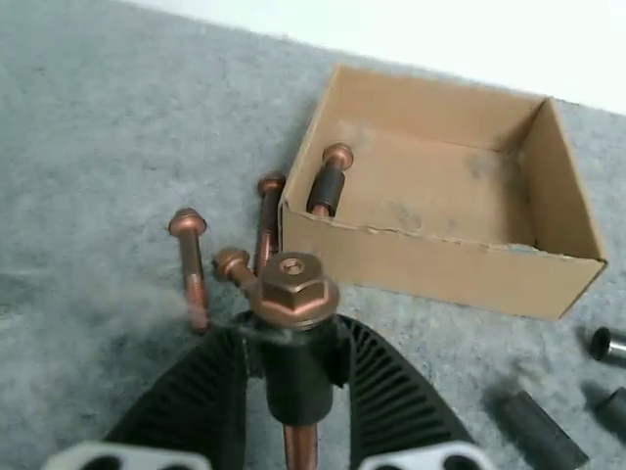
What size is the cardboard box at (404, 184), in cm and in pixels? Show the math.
True span ≈ 16.1 cm
Edges: (292, 166), (591, 216)
Span in pixels = √((591 - 292)² + (216 - 166)²) = 303 px
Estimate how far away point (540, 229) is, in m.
0.283
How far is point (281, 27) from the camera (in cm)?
46.8
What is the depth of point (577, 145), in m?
0.386
